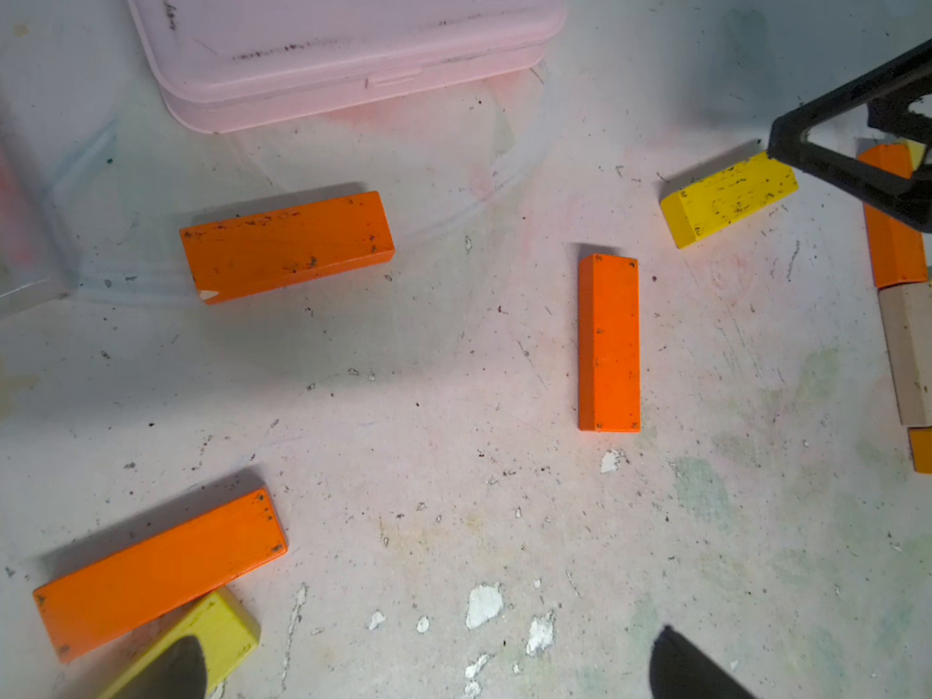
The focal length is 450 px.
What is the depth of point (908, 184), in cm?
16.8
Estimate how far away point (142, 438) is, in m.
0.19
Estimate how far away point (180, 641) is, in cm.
18.1
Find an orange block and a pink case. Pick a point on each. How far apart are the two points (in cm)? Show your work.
Orange block: at (187, 562), depth ~ 18.5 cm
Pink case: at (276, 36), depth ~ 18.5 cm
Offset in the image plane ~ 20.3 cm
Depth offset = 18.5 - 18.5 = 0.0 cm
Straight-line distance = sqrt(offset in the image plane**2 + depth offset**2) = sqrt(20.3**2 + 0.0**2) = 20.3 cm
